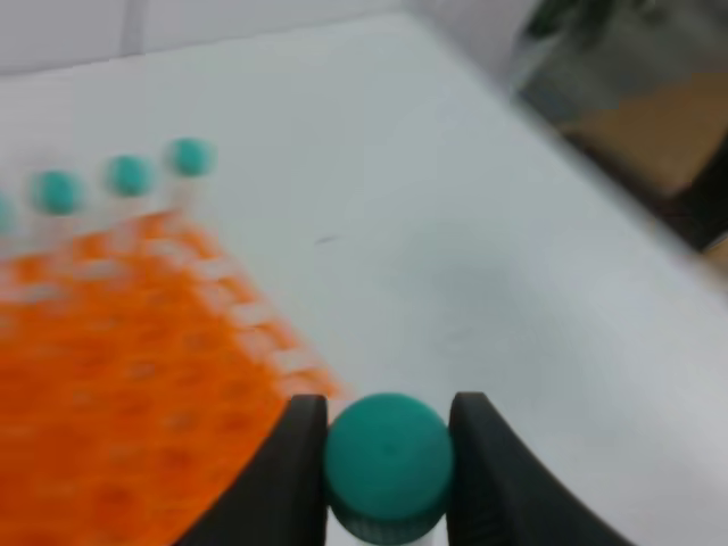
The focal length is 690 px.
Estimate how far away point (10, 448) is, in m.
0.34
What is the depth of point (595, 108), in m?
2.38
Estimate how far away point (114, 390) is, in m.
0.38
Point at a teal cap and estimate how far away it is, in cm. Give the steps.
Location: (390, 456)
Endpoints: (324, 469), (452, 469)
Span in the image = 452 − 324 = 128 px
Actual span ≈ 1.9 cm
Depth = focal length × actual span ÷ span in the image = 690 × 1.9 ÷ 128 = 10.2 cm
